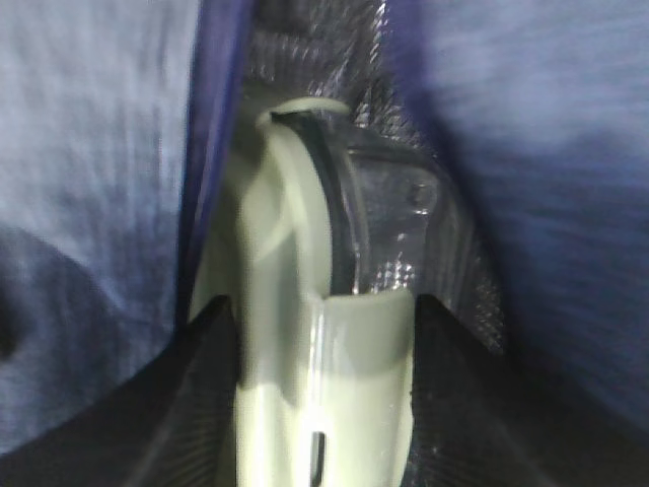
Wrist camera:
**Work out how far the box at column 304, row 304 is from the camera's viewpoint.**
0.093 m

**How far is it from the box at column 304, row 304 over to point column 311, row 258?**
0.009 m

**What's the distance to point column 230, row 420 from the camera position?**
0.113 m

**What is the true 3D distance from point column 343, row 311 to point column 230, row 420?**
0.043 m

